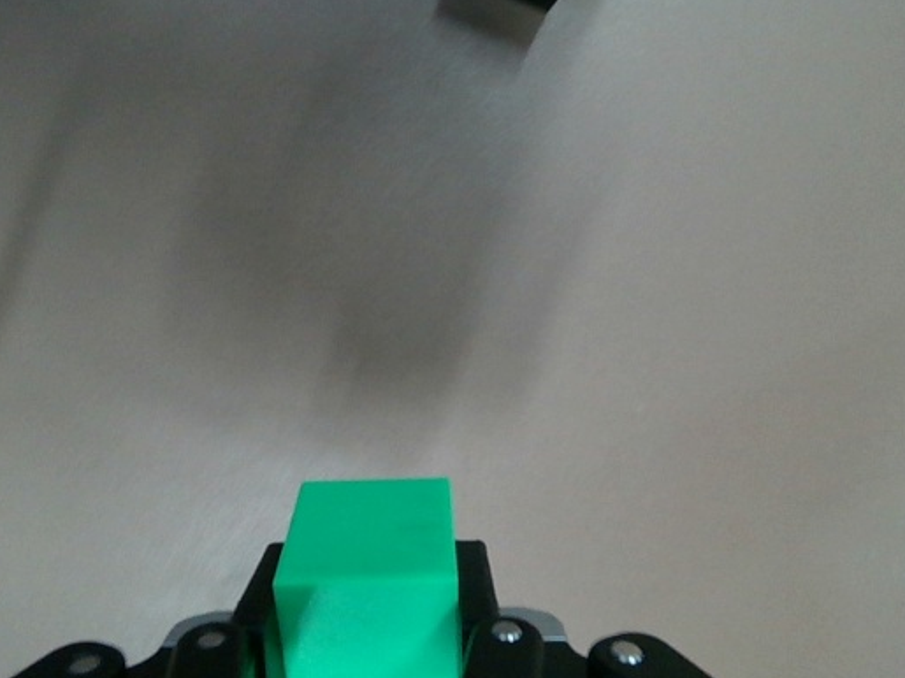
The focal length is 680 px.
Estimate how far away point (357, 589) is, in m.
0.124
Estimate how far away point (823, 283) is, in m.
0.259
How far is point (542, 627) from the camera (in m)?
0.139
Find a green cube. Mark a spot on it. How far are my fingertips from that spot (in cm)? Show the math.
Where the fingertips would meet: at (376, 576), depth ≈ 16.4 cm
Green cube: at (368, 599), depth ≈ 12.4 cm
Ahead = object depth − fingertip depth = 12.4 − 16.4 = -4.0 cm
Right of the fingertips ≈ 0.1 cm
Down from the fingertips ≈ -1.0 cm
Total distance = √(ahead² + right² + down²) = √((-4.0)² + 0.1² + (-1.0)²) = 4.1 cm
